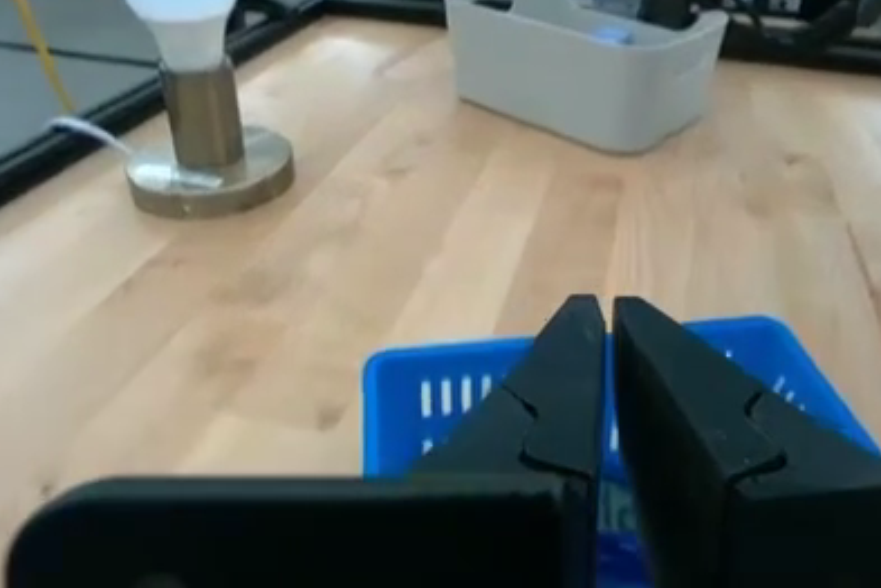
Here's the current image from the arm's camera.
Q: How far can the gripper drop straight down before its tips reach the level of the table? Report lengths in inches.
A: 6.2
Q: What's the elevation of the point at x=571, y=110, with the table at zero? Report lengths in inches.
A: 1.0
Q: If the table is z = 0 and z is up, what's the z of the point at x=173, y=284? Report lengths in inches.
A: 0.0
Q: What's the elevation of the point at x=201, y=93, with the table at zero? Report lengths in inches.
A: 2.5
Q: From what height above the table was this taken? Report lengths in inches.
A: 9.0
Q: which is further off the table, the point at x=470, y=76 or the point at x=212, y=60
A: point at x=212, y=60
